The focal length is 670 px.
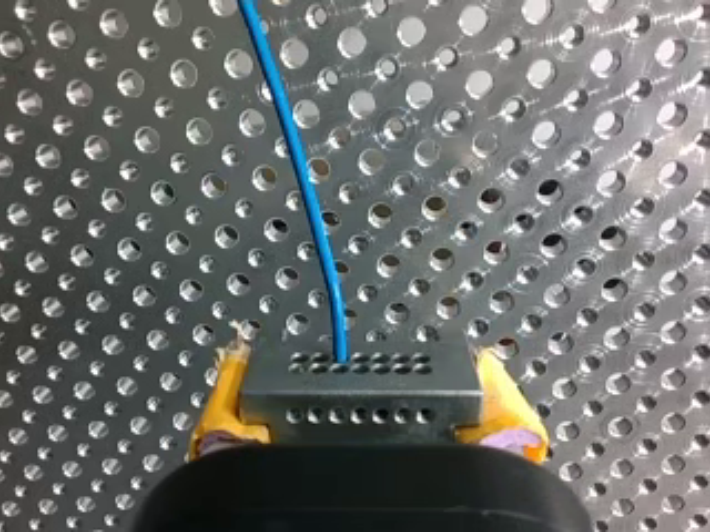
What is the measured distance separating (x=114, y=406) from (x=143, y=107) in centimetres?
13.5

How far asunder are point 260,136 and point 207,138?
20 millimetres

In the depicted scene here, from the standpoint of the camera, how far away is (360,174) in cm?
24.1

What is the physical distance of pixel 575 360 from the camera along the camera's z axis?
25.8 cm

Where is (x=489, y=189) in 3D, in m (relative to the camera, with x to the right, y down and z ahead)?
(0.048, -0.028, 0.242)

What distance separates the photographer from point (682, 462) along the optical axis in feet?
0.889

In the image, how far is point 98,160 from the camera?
25.0 centimetres

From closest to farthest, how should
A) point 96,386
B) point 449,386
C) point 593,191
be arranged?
point 449,386
point 593,191
point 96,386

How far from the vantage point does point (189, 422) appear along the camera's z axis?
29.1 cm

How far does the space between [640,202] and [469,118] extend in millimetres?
68

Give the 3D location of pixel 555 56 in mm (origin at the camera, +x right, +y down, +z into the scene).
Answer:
(65, -68, 221)

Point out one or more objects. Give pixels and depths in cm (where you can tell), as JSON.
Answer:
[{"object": "blue cable", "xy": [305, 176]}, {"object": "perforated table", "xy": [597, 222], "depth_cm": 23.9}]

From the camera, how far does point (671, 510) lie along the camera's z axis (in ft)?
0.916

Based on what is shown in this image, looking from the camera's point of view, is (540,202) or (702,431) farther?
(702,431)

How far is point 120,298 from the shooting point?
27.1 centimetres

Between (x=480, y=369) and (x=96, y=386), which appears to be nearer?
(x=480, y=369)

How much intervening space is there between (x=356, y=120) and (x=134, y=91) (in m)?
0.080

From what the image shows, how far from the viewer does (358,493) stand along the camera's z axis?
0.255ft
